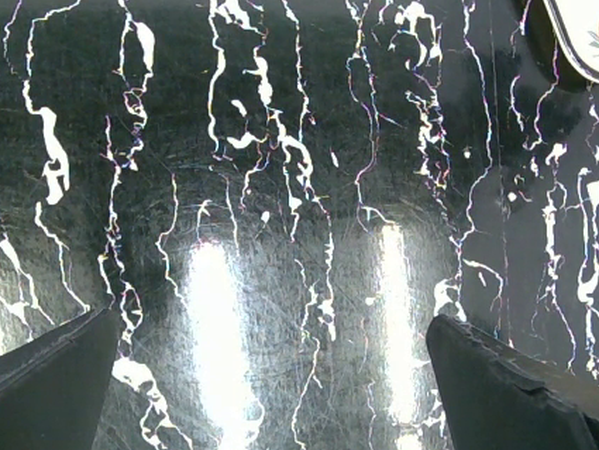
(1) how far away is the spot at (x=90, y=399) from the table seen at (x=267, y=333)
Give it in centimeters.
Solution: 21.7
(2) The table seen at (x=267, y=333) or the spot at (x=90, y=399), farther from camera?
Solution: table seen at (x=267, y=333)
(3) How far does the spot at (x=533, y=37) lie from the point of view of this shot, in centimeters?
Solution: 41.8
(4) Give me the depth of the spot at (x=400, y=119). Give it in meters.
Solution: 0.377
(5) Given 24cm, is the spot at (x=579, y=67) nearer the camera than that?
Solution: Nope
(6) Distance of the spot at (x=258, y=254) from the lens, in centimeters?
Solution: 33.9
